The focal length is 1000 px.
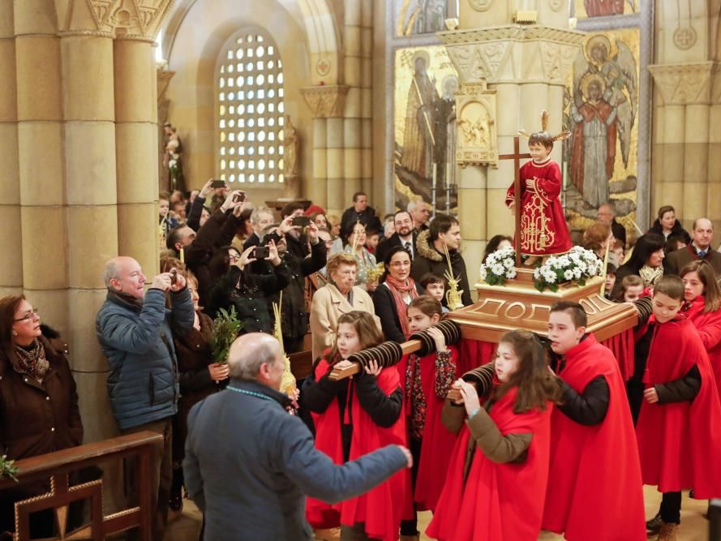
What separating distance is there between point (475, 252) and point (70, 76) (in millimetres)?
6053

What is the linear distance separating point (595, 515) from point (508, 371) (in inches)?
39.6

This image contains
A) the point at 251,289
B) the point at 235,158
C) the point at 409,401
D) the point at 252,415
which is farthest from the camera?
the point at 235,158

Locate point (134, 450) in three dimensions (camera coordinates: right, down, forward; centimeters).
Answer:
(-120, 96, 530)

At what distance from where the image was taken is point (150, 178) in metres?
6.26

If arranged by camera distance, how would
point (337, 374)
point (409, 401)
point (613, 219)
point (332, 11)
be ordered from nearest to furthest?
point (337, 374) < point (409, 401) < point (613, 219) < point (332, 11)

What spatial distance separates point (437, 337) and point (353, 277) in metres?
1.55

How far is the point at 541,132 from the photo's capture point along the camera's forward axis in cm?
611

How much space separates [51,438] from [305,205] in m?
9.51

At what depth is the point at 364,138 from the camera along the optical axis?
17.0 metres

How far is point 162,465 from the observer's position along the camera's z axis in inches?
235

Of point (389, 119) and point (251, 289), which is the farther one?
point (389, 119)

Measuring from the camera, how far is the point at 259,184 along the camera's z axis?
1901cm

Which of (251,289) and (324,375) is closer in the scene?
(324,375)

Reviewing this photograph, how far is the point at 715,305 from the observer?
6.42 meters

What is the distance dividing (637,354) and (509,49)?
4.88 meters

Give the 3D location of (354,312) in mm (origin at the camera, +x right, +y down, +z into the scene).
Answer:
(-29, 218, 5168)

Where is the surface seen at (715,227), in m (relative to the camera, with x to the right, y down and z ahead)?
(4.86, -0.59, 13.75)

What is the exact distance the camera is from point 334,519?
5.62 metres

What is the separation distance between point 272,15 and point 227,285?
40.1 ft

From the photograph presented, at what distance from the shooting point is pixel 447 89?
15.9 meters

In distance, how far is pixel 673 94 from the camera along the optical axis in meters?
13.6

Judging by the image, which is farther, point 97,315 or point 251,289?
point 251,289
